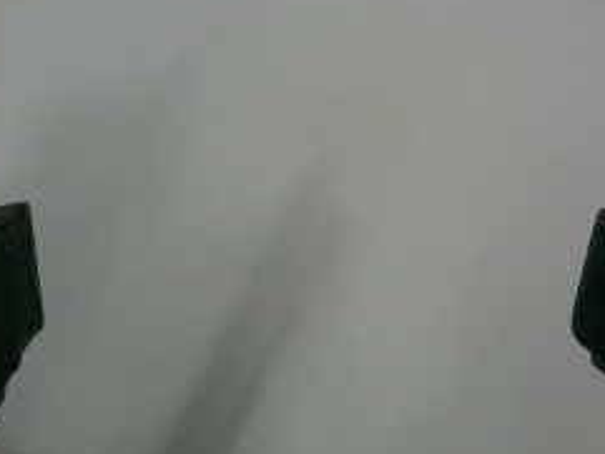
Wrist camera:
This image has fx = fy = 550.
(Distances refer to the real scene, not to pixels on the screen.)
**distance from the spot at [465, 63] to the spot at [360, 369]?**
They're about 14.8 centimetres apart.

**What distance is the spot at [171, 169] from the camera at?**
Depth: 21.7 centimetres.

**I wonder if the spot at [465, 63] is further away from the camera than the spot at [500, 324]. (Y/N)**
Y.

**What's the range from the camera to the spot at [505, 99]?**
It's roughly 25.4 centimetres from the lens.

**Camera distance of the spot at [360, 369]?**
Looks like 20.7 centimetres.

